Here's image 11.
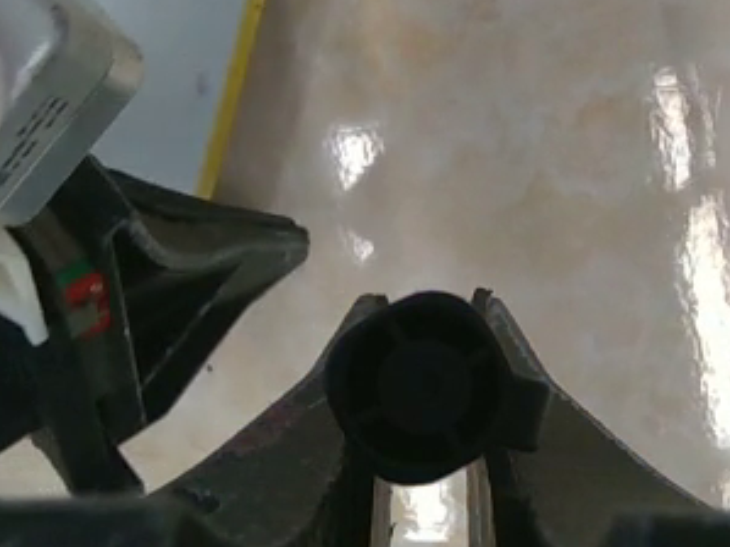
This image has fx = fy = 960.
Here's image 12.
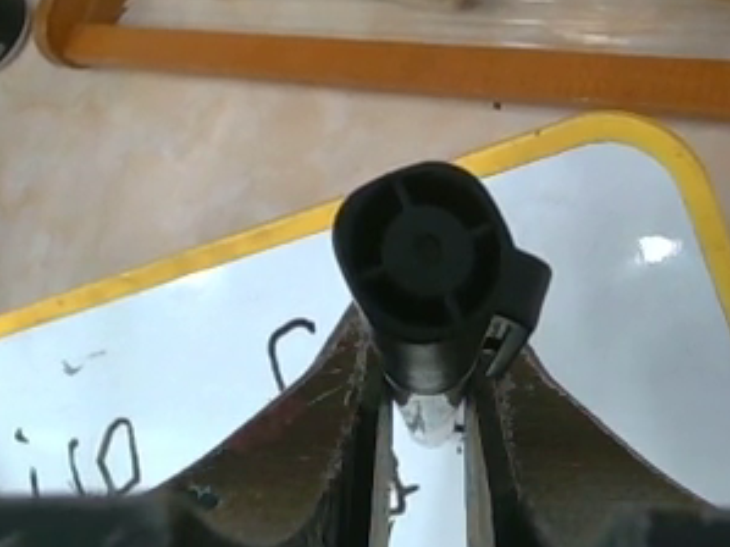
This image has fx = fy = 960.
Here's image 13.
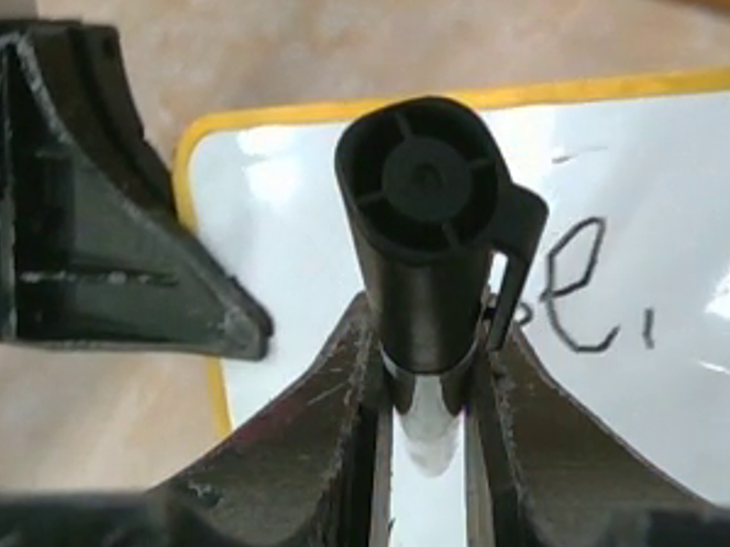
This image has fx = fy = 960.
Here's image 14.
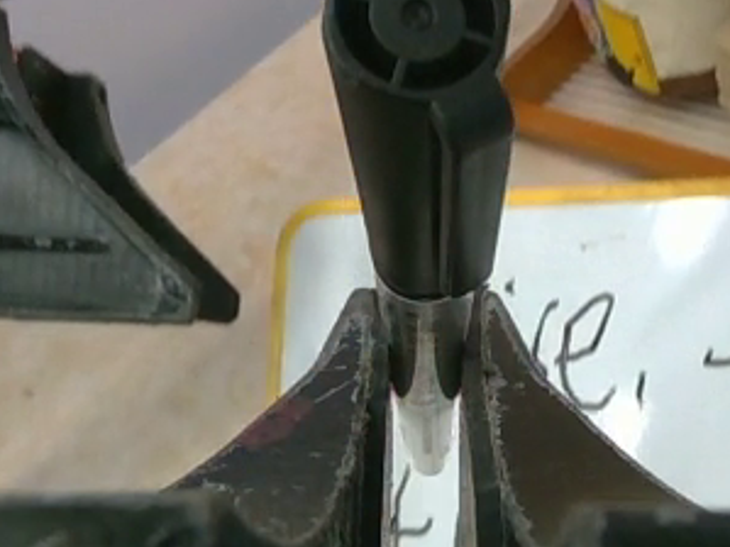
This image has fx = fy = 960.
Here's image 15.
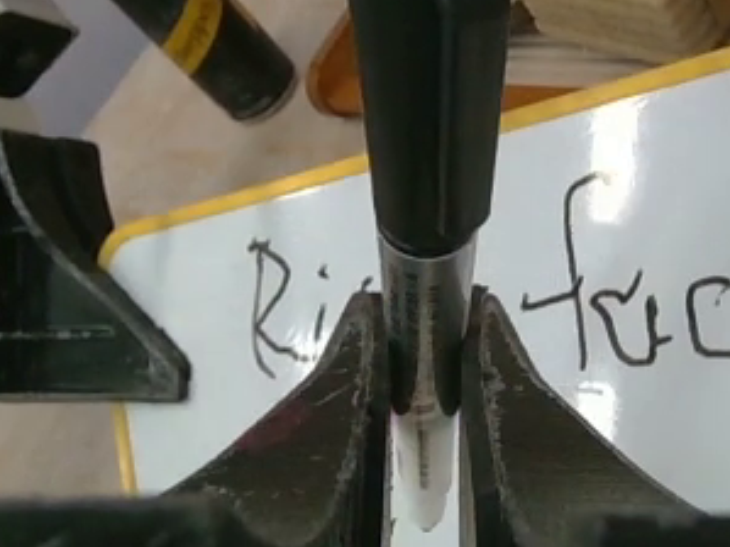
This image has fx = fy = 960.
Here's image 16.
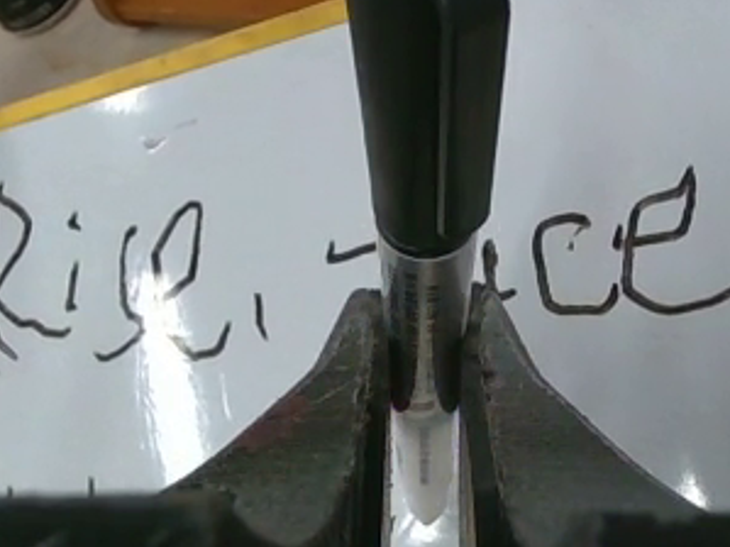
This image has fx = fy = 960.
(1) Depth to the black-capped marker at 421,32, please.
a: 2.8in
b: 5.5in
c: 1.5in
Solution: a
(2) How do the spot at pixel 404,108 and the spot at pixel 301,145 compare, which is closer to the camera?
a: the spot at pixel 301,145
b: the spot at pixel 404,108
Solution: b
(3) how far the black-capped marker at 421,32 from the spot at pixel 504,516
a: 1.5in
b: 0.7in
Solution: a
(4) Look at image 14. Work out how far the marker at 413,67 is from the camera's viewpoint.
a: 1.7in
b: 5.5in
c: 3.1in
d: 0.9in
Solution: c
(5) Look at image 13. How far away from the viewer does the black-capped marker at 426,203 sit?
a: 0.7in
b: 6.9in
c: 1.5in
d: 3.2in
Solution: d
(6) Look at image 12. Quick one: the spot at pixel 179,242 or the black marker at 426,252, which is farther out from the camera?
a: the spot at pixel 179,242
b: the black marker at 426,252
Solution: a
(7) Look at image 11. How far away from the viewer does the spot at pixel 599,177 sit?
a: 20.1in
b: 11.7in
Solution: b
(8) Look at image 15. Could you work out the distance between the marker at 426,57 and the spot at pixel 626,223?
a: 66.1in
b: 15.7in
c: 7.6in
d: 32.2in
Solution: c
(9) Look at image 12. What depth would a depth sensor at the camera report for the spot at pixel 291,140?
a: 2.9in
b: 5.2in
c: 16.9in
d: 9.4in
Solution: c
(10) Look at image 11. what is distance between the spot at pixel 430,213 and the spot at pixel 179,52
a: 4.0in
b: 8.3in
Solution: a
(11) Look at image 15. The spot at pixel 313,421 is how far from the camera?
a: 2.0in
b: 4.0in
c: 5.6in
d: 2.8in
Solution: b
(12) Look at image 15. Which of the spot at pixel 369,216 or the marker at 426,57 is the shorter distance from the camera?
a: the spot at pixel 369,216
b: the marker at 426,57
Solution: b
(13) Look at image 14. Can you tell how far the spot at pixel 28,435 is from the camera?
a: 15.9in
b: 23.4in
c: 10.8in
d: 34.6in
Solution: b
